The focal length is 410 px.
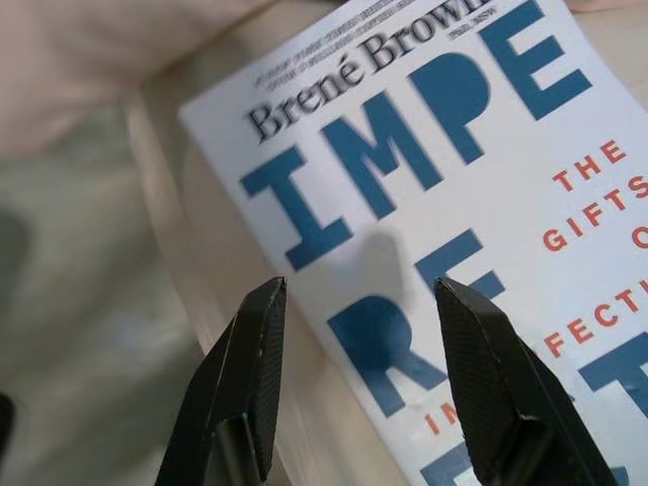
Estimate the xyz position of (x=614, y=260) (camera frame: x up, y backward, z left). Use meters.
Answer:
(-0.008, -0.149, -0.104)

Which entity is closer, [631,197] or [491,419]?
[491,419]

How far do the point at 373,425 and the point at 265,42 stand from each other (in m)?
0.153

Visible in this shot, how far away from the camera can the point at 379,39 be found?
0.164 meters

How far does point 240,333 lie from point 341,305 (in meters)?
0.070

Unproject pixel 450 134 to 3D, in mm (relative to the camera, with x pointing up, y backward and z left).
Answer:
(41, -159, -48)

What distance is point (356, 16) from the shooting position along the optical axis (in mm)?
166

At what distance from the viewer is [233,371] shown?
75 mm

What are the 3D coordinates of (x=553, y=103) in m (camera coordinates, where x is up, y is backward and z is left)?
(0.054, -0.162, -0.090)

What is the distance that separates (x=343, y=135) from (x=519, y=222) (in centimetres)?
7.3

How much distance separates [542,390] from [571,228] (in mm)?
100

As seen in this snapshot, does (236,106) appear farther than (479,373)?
Yes

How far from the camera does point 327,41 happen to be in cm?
16.5

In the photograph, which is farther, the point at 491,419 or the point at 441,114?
the point at 441,114

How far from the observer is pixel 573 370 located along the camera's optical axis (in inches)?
5.60

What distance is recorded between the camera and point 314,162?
0.157 metres

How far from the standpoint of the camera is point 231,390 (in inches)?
2.81

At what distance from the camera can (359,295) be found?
0.489 feet

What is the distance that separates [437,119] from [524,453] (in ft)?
0.400

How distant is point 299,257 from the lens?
152 mm

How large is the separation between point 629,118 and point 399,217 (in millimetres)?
102
